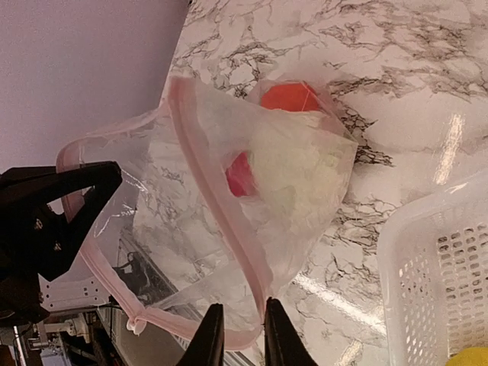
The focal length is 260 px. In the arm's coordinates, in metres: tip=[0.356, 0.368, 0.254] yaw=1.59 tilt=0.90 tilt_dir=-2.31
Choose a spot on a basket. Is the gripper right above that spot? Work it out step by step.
Basket: at (432, 244)
Where the gripper would land: (379, 241)
Gap right in the image: about 0.064 m
Gap up in the image: about -0.004 m
Image right, in the arm's axes = (cos(yaw), sin(yaw)) = (cos(1.59), sin(1.59)) = (-0.019, 1.000)
Image up, in the arm's axes = (-sin(yaw), cos(yaw)) = (-1.000, -0.019)
Move = gap right * image right + gap up * image up = 0.064 * (-0.019, 1.000) + (-0.004) * (-1.000, -0.019) = (0.003, 0.064) m
Target = tip + move = (0.356, 0.368) + (0.003, 0.064) = (0.359, 0.432) m
Length of the move = sqrt(0.003^2 + 0.064^2) = 0.064 m
Lined up (within 0.02 m)? 0.064 >= 0.02, so no
